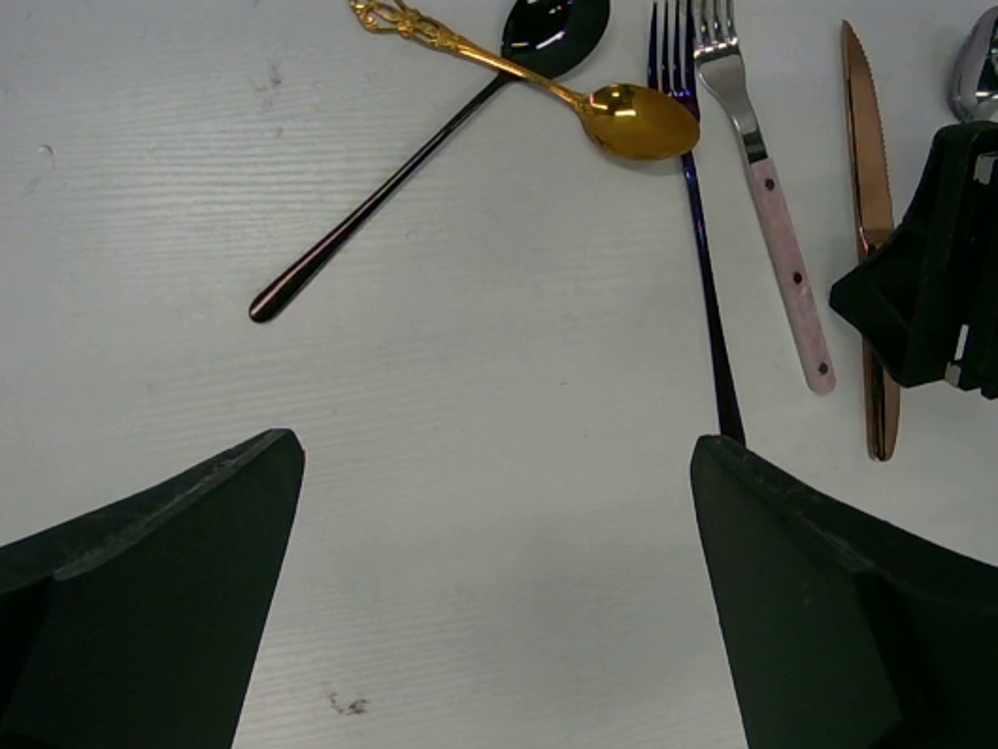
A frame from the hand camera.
Measured sideways from the fingers, the position of the dark blue fork is 3 inches right.
To be in line with the gold spoon at (632, 121), the fingertips should slide 2 inches right.
The Euclidean distance from the gripper fingertips to the black spoon at (557, 21) is 9 inches.
